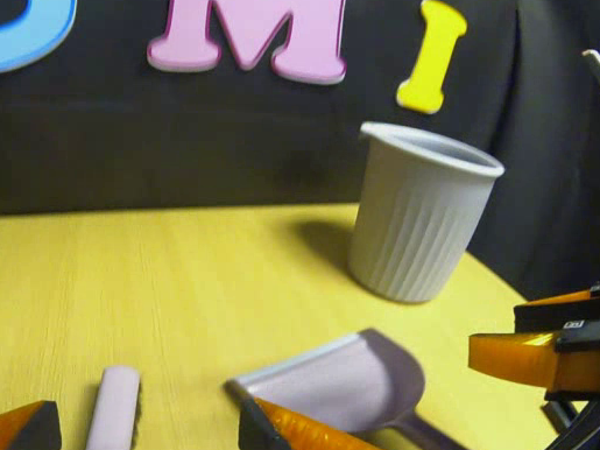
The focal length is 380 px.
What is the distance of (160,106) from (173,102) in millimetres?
15

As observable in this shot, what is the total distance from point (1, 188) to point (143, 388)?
314 millimetres

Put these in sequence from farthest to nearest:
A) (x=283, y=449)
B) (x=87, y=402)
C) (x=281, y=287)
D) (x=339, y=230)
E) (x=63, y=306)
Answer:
(x=339, y=230)
(x=281, y=287)
(x=63, y=306)
(x=87, y=402)
(x=283, y=449)

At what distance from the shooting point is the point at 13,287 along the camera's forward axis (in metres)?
0.245

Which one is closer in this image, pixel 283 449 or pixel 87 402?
pixel 283 449

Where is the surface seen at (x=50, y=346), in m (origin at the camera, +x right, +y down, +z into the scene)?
(-0.170, 0.102, 0.207)

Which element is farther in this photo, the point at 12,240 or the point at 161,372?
the point at 12,240

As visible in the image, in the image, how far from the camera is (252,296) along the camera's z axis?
1.062ft

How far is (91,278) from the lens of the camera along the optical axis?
287 mm

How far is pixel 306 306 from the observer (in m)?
0.331

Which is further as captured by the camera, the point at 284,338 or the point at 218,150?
the point at 218,150

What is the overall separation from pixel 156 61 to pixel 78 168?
0.163 meters

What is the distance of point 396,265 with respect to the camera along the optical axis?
1.161ft

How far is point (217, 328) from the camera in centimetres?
27.6

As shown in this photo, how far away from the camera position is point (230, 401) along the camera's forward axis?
0.709 ft

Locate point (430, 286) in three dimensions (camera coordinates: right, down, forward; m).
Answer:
(0.139, 0.065, 0.363)

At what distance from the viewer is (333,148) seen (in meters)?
0.497

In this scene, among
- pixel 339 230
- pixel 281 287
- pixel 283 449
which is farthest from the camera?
pixel 339 230

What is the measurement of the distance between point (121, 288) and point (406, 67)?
47.6 centimetres

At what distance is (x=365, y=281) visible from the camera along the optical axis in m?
0.380

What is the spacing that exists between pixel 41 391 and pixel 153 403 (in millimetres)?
75

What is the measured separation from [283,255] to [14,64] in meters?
0.353

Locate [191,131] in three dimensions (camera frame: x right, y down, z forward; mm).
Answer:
(-114, -119, 389)
